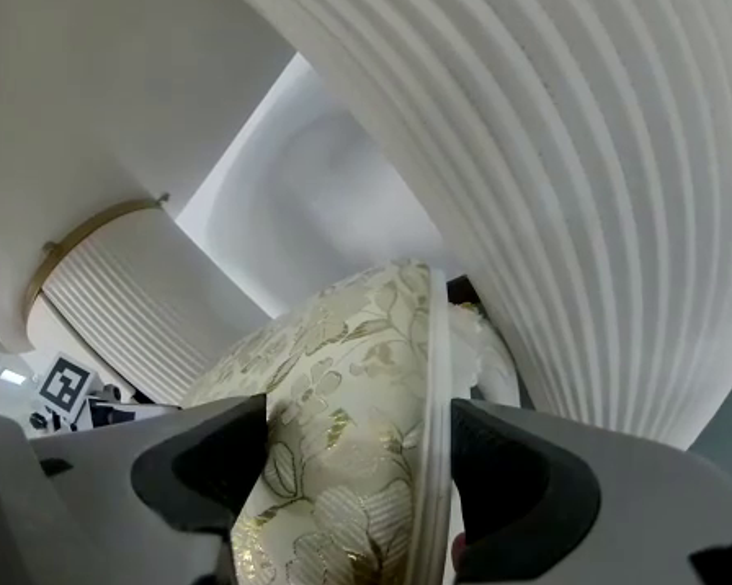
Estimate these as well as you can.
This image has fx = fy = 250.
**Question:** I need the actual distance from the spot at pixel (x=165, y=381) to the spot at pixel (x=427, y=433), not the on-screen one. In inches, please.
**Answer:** 16.6 in

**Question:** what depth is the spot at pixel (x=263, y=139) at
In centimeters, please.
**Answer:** 49.8 cm

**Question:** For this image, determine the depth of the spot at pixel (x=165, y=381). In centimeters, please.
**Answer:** 31.3 cm

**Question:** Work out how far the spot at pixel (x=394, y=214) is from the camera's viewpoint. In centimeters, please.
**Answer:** 56.4 cm

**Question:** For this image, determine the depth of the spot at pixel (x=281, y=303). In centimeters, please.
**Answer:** 83.7 cm

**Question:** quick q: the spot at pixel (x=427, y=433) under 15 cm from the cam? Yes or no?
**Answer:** yes

